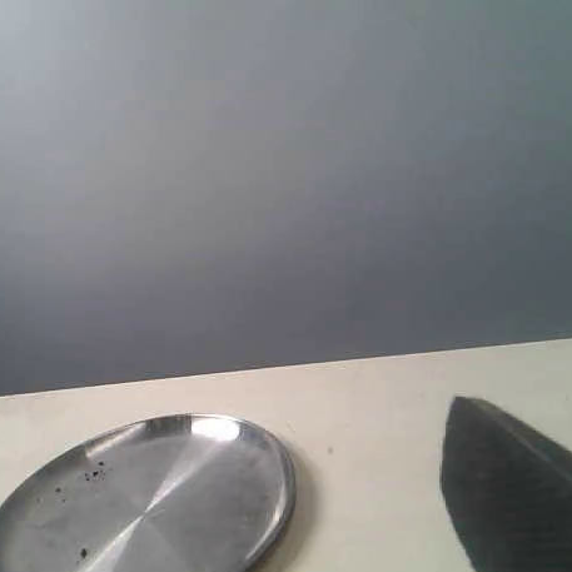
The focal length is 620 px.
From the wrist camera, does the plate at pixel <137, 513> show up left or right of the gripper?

left

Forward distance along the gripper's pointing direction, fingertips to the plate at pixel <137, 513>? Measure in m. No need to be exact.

0.29 metres

